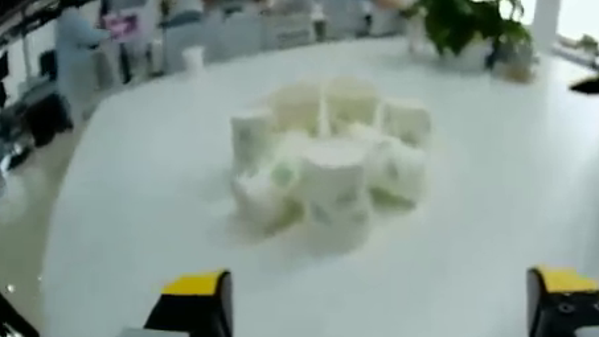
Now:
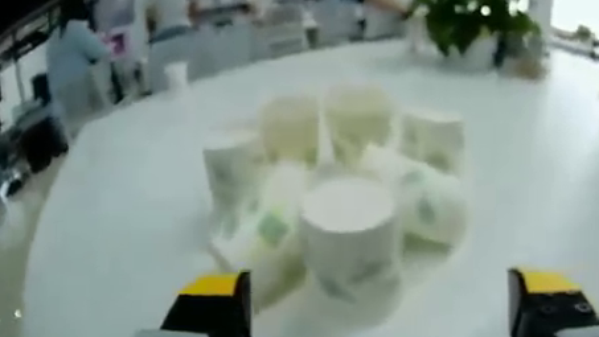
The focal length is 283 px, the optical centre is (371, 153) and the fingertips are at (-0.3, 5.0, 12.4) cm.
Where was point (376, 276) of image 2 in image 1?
[349, 207]
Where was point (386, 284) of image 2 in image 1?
[356, 216]
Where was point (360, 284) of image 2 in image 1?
[337, 209]
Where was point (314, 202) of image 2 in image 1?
[313, 152]
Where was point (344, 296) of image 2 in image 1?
[327, 220]
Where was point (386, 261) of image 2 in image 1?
[355, 195]
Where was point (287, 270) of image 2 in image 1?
[291, 206]
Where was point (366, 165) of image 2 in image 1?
[351, 135]
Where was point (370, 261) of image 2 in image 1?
[345, 193]
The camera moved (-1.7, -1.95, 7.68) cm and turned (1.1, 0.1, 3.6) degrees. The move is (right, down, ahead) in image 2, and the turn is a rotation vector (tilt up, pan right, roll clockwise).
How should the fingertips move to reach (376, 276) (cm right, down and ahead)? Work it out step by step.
Match in image 1: (349, 207)
Lens distortion: too large to triangulate
Depth by eye ≈ 14.2 cm
Right of the camera ≈ 0.2 cm
Down from the camera ≈ 6.7 cm
From the fingertips = (right, down, depth) - fingertips = (0.2, 6.7, 14.2) - (-0.3, 5.0, 12.4) = (0.5, 1.7, 1.8) cm
Between the fingers? no
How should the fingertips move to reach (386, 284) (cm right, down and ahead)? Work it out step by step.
Match in image 1: (356, 216)
Lens distortion: too large to triangulate
Depth by eye ≈ 15.1 cm
Right of the camera ≈ 0.9 cm
Down from the camera ≈ 7.6 cm
From the fingertips = (right, down, depth) - fingertips = (0.9, 7.6, 15.1) - (-0.3, 5.0, 12.4) = (1.2, 2.6, 2.7) cm
Between the fingers? no
